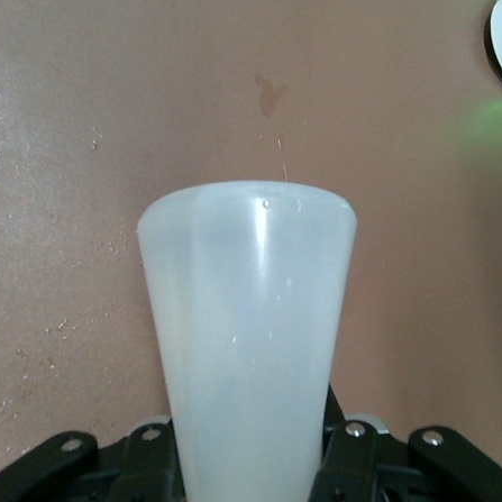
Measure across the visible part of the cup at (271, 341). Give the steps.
Physical span ≈ 5.1 cm
Opposite edges: (158, 341), (334, 341)
Span in the image = 334 - 158 = 176 px
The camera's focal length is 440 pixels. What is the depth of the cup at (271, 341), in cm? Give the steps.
Distance from the camera = focal length * physical span / span in the image = 440 * 5.1 / 176 = 12.8 cm
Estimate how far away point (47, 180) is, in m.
0.29
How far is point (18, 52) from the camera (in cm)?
29.7
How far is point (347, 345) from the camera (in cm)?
38.6
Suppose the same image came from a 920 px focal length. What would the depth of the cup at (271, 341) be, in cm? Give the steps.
Distance from the camera = focal length * physical span / span in the image = 920 * 5.1 / 176 = 26.7 cm
